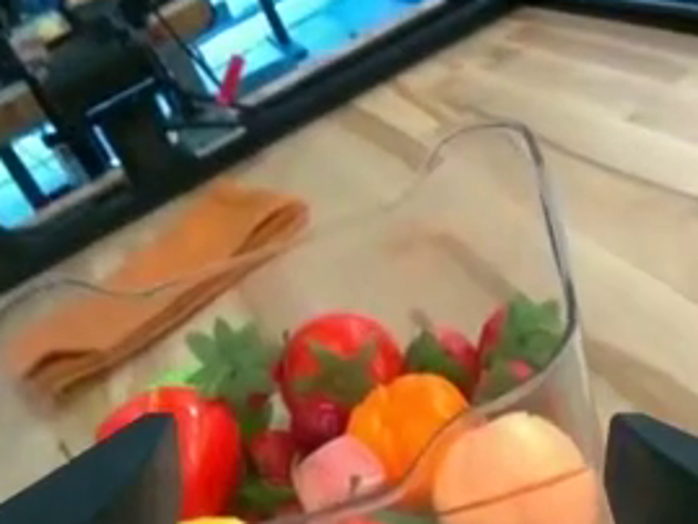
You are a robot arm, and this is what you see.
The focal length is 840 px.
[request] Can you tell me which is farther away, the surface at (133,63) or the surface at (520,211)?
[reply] The surface at (133,63).
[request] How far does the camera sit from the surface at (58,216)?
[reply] About 76.2 cm.
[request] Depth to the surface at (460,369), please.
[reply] About 34.3 cm.
